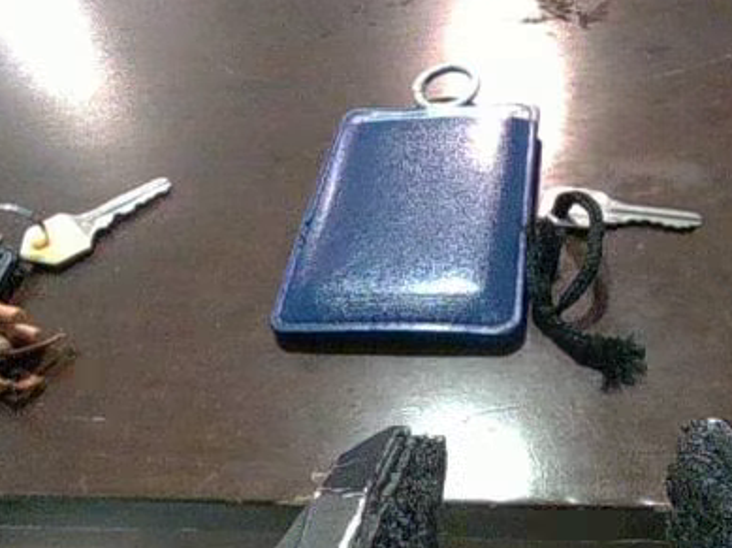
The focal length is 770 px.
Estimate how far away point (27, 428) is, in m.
0.203
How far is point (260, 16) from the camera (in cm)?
33.8
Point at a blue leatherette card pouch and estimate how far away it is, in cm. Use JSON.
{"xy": [411, 245], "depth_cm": 22.2}
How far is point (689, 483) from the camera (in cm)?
9.9
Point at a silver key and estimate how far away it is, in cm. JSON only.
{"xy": [63, 238], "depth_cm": 24.6}
